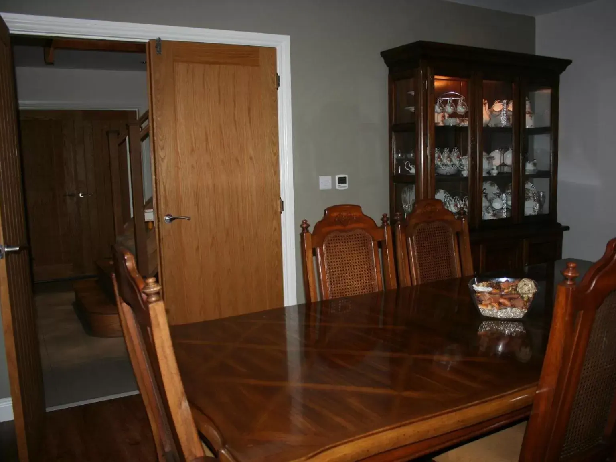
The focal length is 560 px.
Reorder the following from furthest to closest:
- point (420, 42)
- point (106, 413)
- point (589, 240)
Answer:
point (589, 240), point (420, 42), point (106, 413)

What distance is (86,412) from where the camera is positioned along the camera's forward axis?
9.78 feet

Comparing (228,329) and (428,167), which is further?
(428,167)

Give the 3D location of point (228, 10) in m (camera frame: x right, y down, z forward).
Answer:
(-0.47, -1.30, 3.32)

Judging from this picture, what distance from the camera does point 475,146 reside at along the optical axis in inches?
152

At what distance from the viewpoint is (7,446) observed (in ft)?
8.69

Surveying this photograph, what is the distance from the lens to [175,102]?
3.26 meters

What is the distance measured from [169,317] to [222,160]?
0.98 metres

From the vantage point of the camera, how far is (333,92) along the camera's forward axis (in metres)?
3.70

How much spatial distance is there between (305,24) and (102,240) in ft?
14.3

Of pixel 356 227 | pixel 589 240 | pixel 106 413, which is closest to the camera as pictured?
pixel 356 227

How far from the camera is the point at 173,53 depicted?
3.22 metres

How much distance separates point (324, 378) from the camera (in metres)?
1.44

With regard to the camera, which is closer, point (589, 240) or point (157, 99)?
point (157, 99)

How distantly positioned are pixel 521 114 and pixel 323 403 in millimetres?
3415

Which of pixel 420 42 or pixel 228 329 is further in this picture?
pixel 420 42

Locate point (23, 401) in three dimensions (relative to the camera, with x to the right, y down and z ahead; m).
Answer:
(-1.15, 0.69, 2.30)

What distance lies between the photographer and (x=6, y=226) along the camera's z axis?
2.26m

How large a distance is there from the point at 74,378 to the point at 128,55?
327cm

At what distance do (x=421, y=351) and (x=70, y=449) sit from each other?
5.98ft

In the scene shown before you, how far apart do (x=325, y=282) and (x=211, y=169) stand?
1.30m

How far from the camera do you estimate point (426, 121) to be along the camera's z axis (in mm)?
3620

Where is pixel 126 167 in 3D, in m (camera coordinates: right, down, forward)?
(-2.19, -0.77, 6.83)
